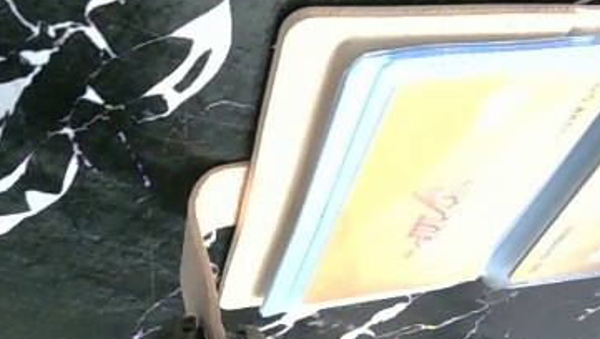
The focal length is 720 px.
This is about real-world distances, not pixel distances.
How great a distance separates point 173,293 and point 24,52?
0.095m

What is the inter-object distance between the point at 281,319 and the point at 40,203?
0.100m

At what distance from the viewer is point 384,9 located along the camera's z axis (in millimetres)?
136

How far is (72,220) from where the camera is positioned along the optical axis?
16.0 centimetres

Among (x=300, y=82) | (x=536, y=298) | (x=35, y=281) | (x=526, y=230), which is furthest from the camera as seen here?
(x=536, y=298)

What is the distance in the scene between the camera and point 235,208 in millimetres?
170

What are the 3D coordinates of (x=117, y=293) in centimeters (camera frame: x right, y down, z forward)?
(-5.0, 3.4, 18.9)

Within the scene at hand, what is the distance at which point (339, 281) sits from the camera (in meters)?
0.196

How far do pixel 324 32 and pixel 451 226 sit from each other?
7.6 centimetres

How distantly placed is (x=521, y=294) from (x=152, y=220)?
151 millimetres

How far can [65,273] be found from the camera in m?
0.175

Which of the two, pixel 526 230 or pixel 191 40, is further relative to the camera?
pixel 526 230

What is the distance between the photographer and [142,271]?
0.601 feet

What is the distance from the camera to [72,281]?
0.585 feet

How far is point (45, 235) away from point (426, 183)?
0.089m

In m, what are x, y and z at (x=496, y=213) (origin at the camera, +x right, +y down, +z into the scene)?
(0.050, 0.012, 0.191)

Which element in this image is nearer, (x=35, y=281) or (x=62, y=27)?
(x=62, y=27)

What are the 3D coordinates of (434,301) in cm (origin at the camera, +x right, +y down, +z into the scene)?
(4.6, 4.6, 24.9)

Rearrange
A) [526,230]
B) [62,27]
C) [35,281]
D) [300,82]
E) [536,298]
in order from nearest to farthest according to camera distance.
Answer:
[62,27] < [300,82] < [35,281] < [526,230] < [536,298]

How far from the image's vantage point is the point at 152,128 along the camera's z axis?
14.4cm

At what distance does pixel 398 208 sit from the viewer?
0.573 feet

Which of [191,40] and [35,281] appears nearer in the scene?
[191,40]
